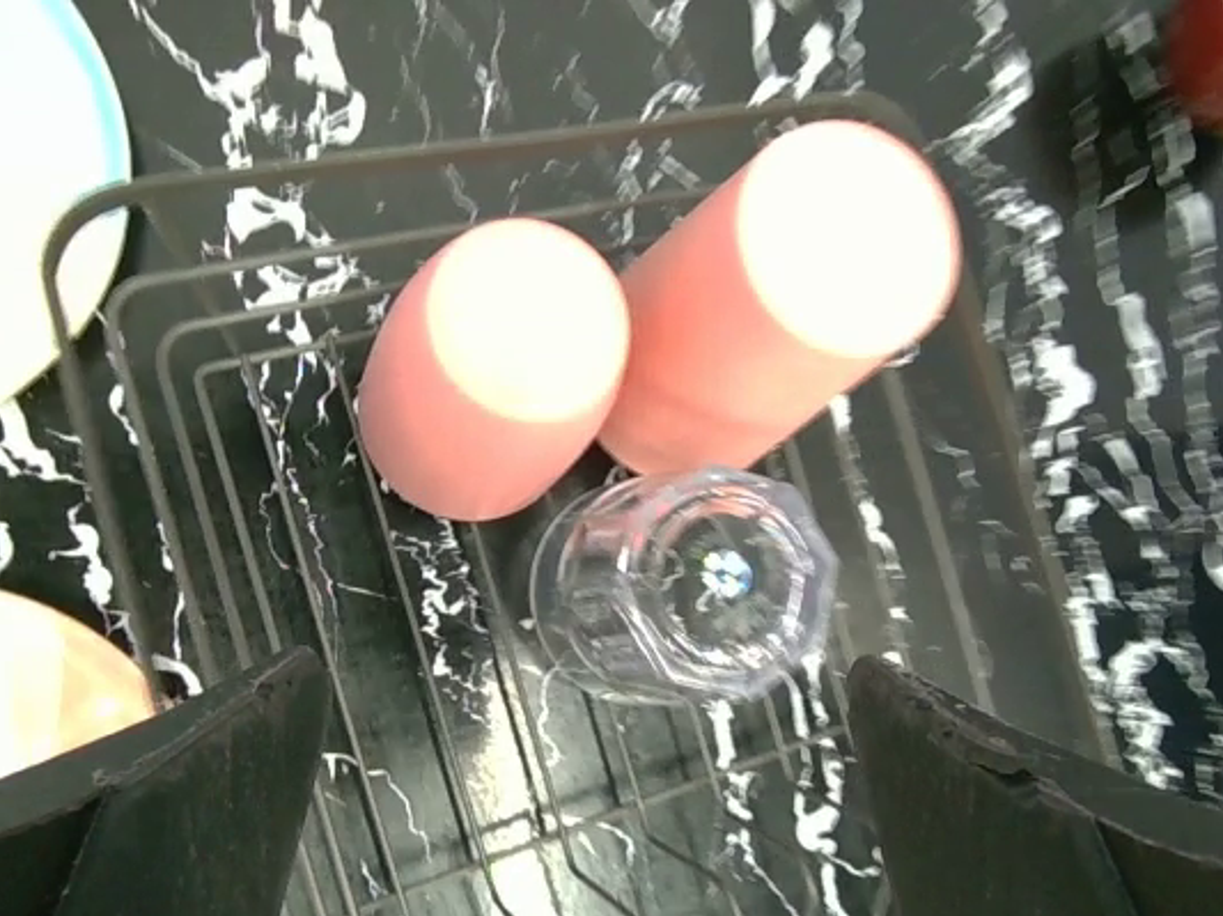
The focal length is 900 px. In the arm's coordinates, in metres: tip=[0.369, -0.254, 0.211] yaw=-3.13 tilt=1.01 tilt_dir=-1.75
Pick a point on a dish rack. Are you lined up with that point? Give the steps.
Dish rack: pixel (558, 896)
Going straight down, the gripper lands at: (449, 666)
Error right in the image ≈ 0.044 m
Error up in the image ≈ -0.088 m
Image right, in the arm's axes = (cos(yaw), sin(yaw)) = (cos(-3.13), sin(-3.13)) = (-1.000, -0.012)
Image up, in the arm's axes = (-sin(yaw), cos(yaw)) = (0.012, -1.000)
Move = error right * image right + error up * image up = 0.044 * (-1.000, -0.012) + (-0.088) * (0.012, -1.000) = (-0.045, 0.087) m
Target = tip + move = (0.369, -0.254) + (-0.045, 0.087) = (0.324, -0.167) m
Length of the move = sqrt((-0.045)^2 + 0.087^2) = 0.098 m
Lined up (within 0.02 m)? 0.098 >= 0.02, so no
